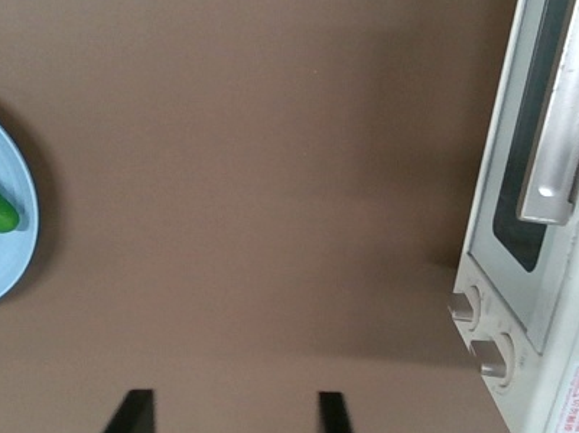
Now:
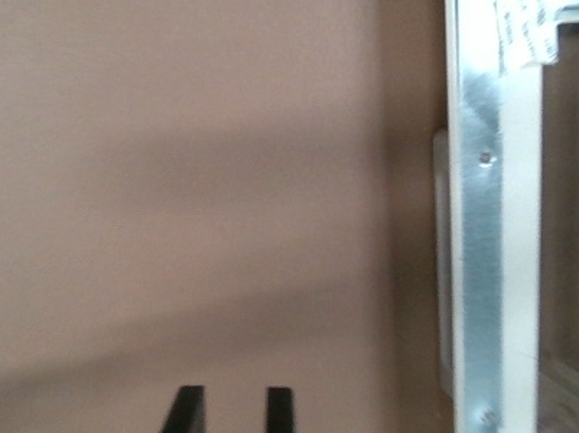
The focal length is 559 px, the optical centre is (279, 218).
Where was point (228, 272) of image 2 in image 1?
[195, 27]
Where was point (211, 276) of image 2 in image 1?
[186, 27]
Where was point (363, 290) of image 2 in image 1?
[268, 60]
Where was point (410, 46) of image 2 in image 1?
out of view
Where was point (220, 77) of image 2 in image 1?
out of view
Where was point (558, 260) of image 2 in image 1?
[399, 80]
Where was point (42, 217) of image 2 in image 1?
out of view
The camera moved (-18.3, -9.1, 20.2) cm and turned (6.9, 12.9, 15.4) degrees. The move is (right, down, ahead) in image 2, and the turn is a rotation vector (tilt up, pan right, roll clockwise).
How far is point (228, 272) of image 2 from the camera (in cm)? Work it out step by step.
Same point in image 1: (195, 27)
Lens distortion: small
With the camera's turn undone = (195, 27) rotated by (-6.9, -12.9, -15.4) degrees = (24, 136)
Disparity in x = 24 − 228 = -204 px
Pixels from centre = 24 − 279 = -255 px
Depth = (focal length × move right − pixels from centre × move ahead) / disparity = (559 × (-18.3) − (-255) × 20.2) / (-204) = (-10229.7 − (-5151)) / (-204) = -5078.7 / (-204) = 24.9 cm
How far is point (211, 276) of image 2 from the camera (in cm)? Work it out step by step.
Same point in image 1: (186, 27)
Lens distortion: small
With the camera's turn undone = (186, 27) rotated by (-6.9, -12.9, -15.4) degrees = (14, 138)
Disparity in x = 14 − 211 = -197 px
Pixels from centre = 14 − 279 = -265 px
Depth = (focal length × move right − pixels from centre × move ahead) / disparity = (559 × (-18.3) − (-265) × 20.2) / (-197) = (-10229.7 − (-5353)) / (-197) = -4876.7 / (-197) = 24.8 cm
